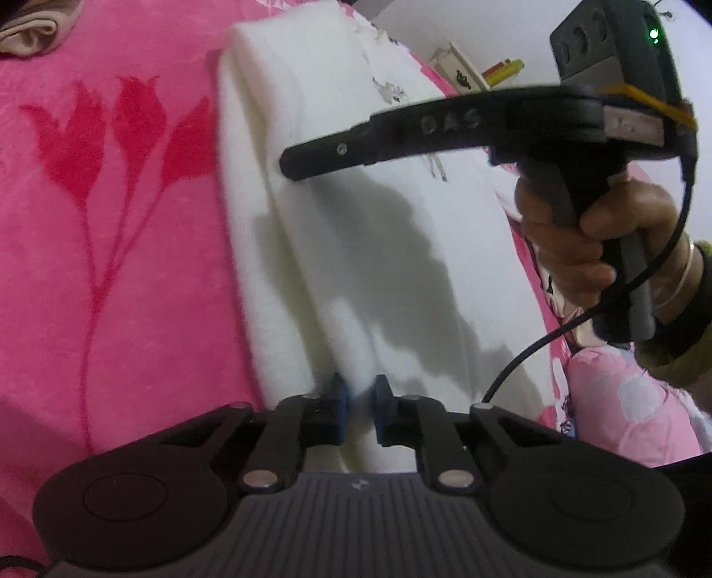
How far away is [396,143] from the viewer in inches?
4.46

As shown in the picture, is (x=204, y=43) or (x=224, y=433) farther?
(x=204, y=43)

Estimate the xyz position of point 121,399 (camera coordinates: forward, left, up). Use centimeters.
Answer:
(8.2, 7.6, -3.0)

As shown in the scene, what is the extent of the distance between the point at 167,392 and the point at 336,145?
115 mm

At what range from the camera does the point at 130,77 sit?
4.22 inches

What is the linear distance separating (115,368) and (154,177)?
7.8cm

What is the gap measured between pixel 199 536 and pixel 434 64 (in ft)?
5.627

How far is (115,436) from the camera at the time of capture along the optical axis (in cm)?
7.7

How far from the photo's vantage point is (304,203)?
5.77 inches

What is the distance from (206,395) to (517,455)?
0.323 feet

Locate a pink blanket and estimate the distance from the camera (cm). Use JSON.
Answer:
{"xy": [111, 222], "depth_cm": 9.4}

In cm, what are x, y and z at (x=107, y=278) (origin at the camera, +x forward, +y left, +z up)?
(8.9, 8.6, 1.0)

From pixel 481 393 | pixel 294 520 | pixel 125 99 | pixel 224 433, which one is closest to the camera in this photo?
pixel 294 520

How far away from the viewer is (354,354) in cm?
13.6

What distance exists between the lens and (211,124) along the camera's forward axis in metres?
0.139

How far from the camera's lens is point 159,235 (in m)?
0.108

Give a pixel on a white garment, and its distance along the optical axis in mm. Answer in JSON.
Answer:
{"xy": [356, 214], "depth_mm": 176}

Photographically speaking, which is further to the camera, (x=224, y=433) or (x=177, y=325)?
(x=177, y=325)

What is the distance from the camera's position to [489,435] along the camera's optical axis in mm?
75
